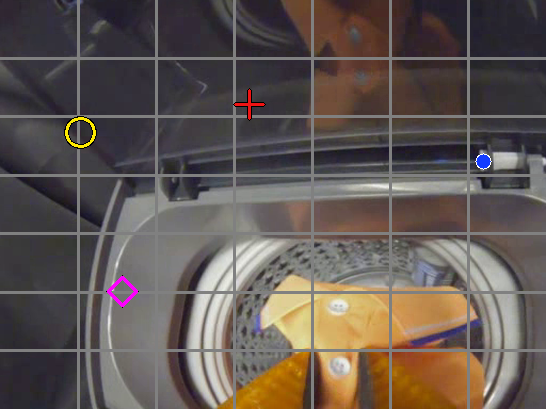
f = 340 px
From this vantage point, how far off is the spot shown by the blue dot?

The spot shown by the blue dot has a depth from the camera of 6.2 inches.

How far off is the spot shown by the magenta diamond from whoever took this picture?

The z-distance from the camera to the spot shown by the magenta diamond is 9.3 inches.

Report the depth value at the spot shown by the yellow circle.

The spot shown by the yellow circle appears at a camera distance of 8.7 inches.

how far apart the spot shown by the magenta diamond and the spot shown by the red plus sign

A straight line from the spot shown by the magenta diamond to the spot shown by the red plus sign would be 7.0 inches long.

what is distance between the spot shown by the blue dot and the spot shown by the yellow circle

The 3D distance between the spot shown by the blue dot and the spot shown by the yellow circle comes to 10.6 inches.

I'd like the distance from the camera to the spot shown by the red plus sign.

From where the picture was taken, the spot shown by the red plus sign is about 7.2 inches away.

